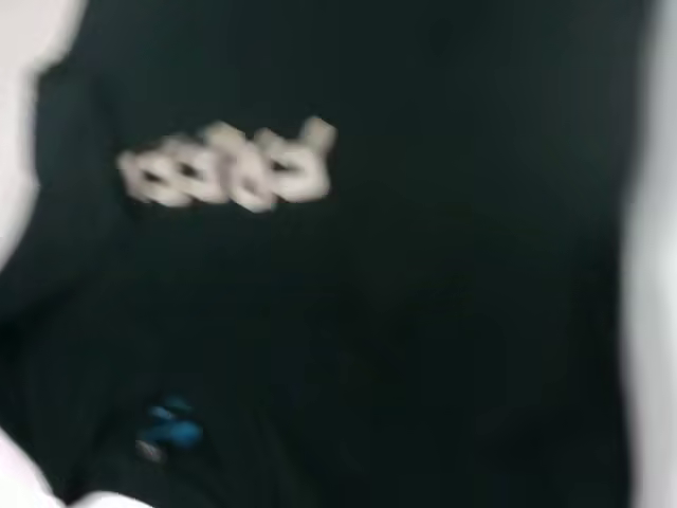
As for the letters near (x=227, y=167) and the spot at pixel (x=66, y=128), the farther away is the spot at pixel (x=66, y=128).
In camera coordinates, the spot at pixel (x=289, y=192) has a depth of 36.8 centimetres.
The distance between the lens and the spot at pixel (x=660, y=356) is 23.3 centimetres.
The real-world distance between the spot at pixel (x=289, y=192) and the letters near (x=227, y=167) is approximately 5.6 centimetres.
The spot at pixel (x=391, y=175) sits 32.5 centimetres from the camera.
